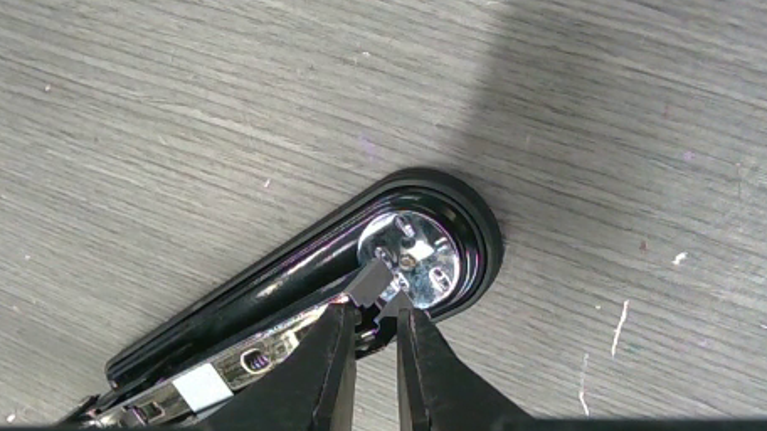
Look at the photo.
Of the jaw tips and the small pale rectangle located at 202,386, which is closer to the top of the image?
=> The jaw tips are nearer the top of the image than the small pale rectangle located at 202,386.
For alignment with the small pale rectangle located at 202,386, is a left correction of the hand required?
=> yes
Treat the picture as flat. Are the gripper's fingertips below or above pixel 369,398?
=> The gripper's fingertips appear above pixel 369,398 in the picture.
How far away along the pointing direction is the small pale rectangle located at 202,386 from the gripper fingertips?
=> Looking down the gripper's axis, the fingertips are behind the small pale rectangle located at 202,386 by 0.007 m.
